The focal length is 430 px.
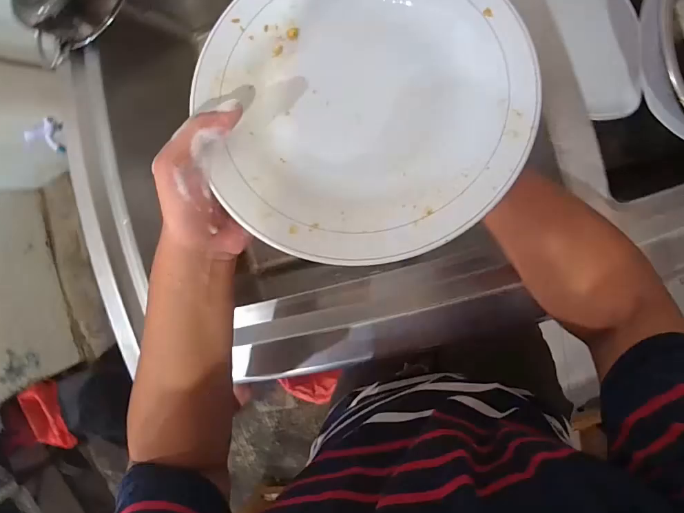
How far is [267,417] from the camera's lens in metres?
1.61

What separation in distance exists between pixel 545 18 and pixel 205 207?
0.37 m

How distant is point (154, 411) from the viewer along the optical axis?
306mm

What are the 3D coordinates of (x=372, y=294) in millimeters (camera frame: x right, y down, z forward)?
(32, 40, 442)

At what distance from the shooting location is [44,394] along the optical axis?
1566 mm

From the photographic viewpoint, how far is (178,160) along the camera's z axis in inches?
9.53

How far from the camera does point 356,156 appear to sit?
26.6cm

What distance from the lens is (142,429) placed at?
31.4 centimetres

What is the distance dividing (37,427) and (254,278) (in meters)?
1.68

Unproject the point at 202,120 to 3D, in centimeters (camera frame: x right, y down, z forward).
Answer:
(-8.6, -8.2, 24.0)

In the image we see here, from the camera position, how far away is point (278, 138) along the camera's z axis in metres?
0.28

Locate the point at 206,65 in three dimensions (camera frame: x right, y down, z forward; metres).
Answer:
(-0.094, -0.130, 0.261)

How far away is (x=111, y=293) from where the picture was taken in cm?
49.8

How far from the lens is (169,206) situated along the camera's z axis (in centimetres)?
25.2

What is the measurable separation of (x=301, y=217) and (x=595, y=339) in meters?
0.27

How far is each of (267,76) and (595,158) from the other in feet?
1.03

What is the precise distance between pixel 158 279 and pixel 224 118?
0.415ft
